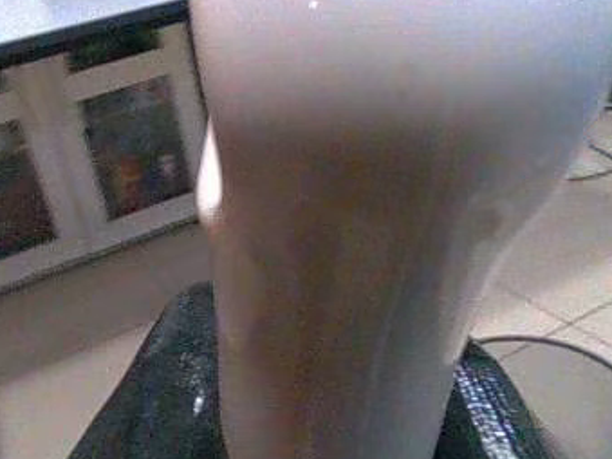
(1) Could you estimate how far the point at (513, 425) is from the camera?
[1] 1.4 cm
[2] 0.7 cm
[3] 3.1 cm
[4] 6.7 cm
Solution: [4]
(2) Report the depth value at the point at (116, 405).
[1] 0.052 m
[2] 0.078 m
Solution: [2]
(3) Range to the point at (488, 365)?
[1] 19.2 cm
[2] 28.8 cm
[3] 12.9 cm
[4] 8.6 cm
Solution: [4]
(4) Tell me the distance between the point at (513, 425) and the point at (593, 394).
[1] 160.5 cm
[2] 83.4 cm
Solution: [2]
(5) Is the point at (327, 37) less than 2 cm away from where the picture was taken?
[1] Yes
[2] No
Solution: [2]
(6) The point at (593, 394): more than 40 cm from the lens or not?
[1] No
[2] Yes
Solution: [2]
